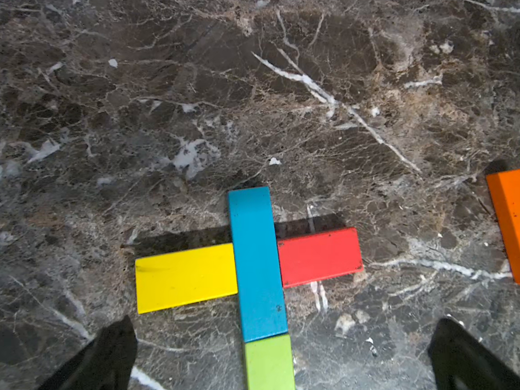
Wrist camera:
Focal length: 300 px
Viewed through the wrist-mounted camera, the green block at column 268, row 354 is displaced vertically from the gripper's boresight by 9.9 cm down.
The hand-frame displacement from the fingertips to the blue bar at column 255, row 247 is 1.4 cm left, 5.0 cm down and 9.3 cm forward.
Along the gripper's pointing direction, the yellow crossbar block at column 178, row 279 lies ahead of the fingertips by 7.4 cm.
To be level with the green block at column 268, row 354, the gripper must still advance 5.6 cm.
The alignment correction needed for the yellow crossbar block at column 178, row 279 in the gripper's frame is 6.1 cm left and 5.7 cm down.
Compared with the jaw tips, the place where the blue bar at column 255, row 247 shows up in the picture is higher.
